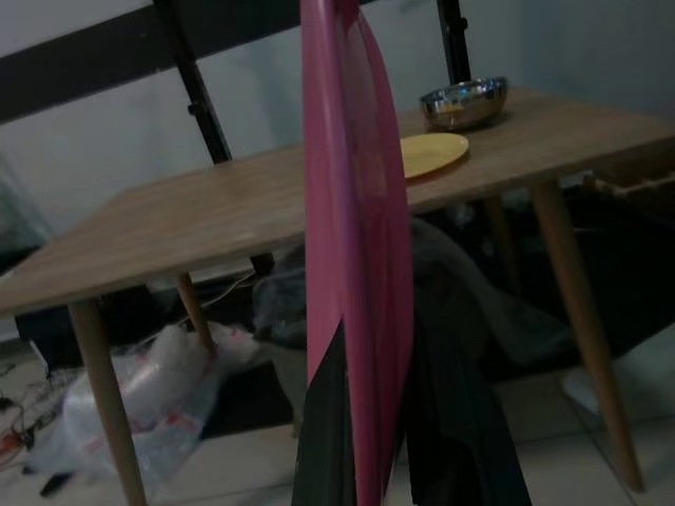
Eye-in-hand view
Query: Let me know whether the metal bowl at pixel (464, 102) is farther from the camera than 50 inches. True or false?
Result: False.
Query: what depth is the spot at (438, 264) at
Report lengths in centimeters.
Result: 88.6 centimeters.
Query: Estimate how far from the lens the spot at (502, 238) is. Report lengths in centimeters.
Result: 108.7 centimeters.
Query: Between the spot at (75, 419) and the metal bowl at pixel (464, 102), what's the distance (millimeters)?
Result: 1170 millimeters.
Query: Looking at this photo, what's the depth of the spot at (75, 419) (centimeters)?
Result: 108.1 centimeters.
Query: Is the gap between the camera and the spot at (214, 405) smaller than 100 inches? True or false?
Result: True.
